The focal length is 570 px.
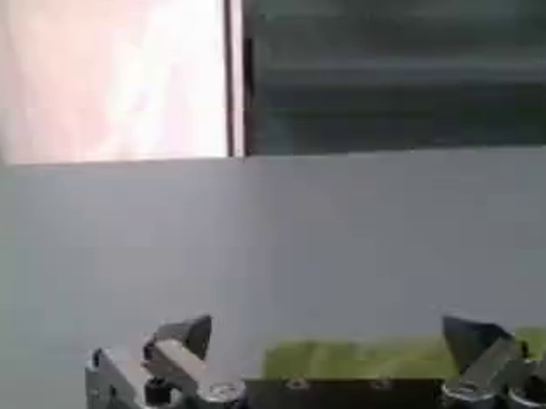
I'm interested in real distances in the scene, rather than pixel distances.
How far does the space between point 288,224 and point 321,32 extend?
0.910 metres

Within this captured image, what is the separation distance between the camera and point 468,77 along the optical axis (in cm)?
101.7

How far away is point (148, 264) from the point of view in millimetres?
337

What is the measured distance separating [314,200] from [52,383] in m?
0.216

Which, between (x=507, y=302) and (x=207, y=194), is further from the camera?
(x=207, y=194)

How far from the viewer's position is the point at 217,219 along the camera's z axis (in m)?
0.386

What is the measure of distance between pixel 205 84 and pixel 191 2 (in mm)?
220

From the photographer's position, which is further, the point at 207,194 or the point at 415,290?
the point at 207,194

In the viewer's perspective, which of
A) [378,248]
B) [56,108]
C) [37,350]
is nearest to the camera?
[37,350]

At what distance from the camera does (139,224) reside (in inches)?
14.89

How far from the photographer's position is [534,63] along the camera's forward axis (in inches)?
40.93

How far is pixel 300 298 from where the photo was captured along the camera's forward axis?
1.015ft

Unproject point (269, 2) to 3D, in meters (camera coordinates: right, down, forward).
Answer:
(-0.007, -0.463, 1.299)

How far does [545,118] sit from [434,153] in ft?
3.789

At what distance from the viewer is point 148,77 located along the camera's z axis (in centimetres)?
156.7

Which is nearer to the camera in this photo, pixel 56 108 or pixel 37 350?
pixel 37 350

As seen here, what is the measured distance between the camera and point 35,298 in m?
0.307

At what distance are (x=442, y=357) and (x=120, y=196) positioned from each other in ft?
0.822

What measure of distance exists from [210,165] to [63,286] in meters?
0.174

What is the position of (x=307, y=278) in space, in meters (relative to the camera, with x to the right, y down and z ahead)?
(0.020, 0.042, 0.326)

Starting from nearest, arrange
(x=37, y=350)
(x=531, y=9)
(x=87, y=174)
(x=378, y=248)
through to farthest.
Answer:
(x=37, y=350)
(x=378, y=248)
(x=87, y=174)
(x=531, y=9)

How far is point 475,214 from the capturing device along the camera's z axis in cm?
39.3

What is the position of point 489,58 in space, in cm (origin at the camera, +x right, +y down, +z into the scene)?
(41.0, -27.7, 105.7)
